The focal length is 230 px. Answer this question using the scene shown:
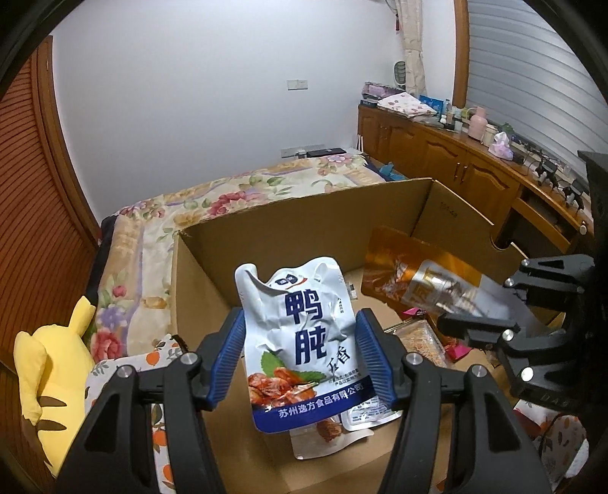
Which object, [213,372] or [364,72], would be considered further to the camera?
[364,72]

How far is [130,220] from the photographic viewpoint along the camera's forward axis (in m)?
0.781

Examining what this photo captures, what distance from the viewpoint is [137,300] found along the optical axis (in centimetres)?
54.3

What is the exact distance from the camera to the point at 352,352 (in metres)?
0.108

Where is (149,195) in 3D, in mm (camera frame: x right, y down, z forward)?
(-1281, -477, 1613)

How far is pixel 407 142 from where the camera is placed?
1456mm

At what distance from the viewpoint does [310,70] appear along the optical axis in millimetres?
1449

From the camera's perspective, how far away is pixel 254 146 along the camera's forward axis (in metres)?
1.746

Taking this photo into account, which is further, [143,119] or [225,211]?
[143,119]

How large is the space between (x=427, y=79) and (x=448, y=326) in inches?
84.63

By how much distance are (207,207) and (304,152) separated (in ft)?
4.168

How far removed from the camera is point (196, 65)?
43.92 inches

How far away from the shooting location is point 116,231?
0.673 meters

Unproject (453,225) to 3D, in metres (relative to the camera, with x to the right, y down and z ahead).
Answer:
(0.185, -0.033, 0.241)

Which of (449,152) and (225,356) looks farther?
(449,152)

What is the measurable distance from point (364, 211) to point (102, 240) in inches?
38.18

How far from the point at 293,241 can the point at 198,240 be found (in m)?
0.096

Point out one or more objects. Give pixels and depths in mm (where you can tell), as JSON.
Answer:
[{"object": "white-and-blue snack pouch", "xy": [300, 342], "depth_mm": 99}, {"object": "yellow plush toy", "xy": [49, 365]}, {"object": "open cardboard box", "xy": [304, 213], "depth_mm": 228}, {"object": "flowered bed", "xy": [236, 190], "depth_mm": 1043}]
